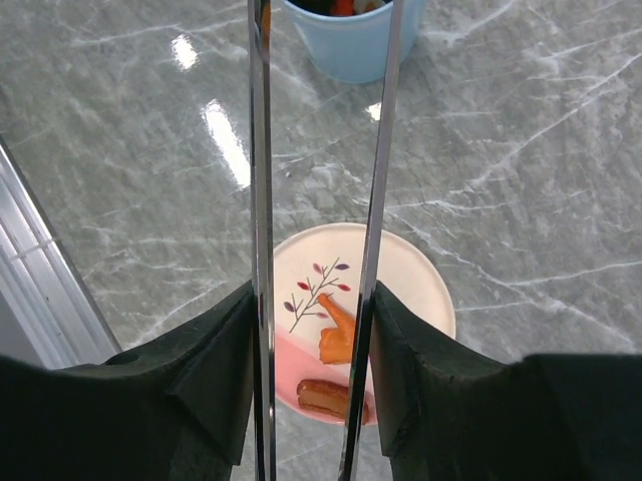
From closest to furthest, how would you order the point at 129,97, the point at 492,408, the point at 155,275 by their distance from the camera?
the point at 492,408 → the point at 129,97 → the point at 155,275

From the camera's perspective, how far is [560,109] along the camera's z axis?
34.2 centimetres

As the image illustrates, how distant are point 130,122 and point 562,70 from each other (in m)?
0.40

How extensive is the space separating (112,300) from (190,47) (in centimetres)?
27.2

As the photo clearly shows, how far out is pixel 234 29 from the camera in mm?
360

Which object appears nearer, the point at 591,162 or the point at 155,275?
the point at 591,162

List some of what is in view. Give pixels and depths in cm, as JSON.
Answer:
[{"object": "brown sausage", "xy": [323, 397], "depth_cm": 39.4}]

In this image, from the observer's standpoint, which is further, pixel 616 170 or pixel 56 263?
pixel 56 263

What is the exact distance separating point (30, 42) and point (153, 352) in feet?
1.48

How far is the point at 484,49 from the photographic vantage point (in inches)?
13.41

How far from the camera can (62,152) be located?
15.75 inches

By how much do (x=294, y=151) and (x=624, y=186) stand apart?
299mm

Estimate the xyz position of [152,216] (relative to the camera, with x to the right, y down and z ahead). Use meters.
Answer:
(-0.179, -0.022, 0.401)

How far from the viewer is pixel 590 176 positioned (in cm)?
34.9

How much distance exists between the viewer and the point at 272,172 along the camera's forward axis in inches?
15.07

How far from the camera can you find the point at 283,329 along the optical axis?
15.67 inches

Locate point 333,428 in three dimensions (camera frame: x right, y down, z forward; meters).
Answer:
(0.006, 0.204, 0.421)

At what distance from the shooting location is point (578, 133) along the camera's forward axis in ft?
1.13
